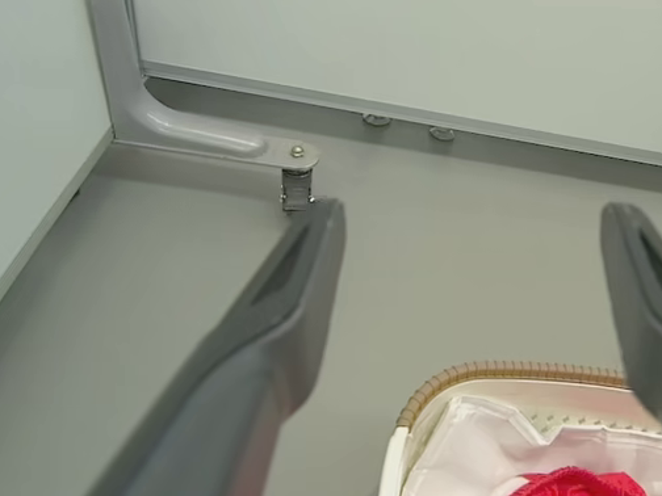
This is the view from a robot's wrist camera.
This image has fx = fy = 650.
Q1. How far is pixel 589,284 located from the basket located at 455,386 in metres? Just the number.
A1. 0.334

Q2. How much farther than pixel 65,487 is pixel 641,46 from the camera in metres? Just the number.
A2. 0.118

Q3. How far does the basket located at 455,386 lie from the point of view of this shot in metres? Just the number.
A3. 0.453

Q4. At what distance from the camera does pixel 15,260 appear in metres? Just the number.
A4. 0.587

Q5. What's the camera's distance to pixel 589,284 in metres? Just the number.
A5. 0.708

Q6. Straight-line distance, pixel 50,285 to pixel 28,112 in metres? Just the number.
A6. 0.193

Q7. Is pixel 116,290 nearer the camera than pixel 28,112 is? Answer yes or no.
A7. no

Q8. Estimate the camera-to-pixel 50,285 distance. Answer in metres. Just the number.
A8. 0.678

